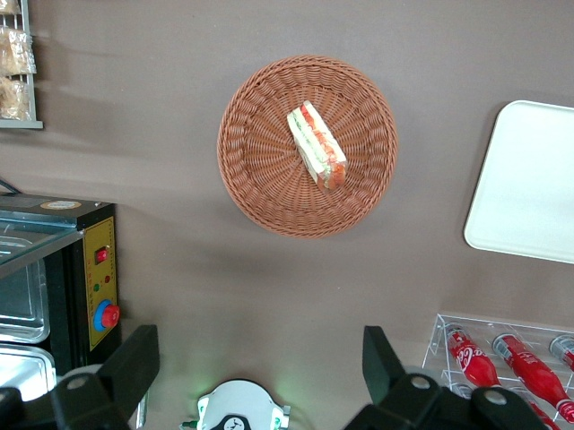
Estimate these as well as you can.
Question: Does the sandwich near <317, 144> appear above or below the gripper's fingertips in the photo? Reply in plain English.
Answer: In the photo, the sandwich near <317, 144> is above the gripper's fingertips.

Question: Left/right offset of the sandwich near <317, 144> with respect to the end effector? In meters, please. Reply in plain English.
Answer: With respect to the gripper tips, the lateral displacement of the sandwich near <317, 144> is 0.056 meters right.

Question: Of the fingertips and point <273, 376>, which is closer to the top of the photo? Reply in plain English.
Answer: The fingertips are nearer the top of the photo than point <273, 376>.

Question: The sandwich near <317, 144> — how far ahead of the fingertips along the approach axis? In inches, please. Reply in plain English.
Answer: Only counting the approach direction, the sandwich near <317, 144> is forward of the fingertip plane by 14.6 inches.

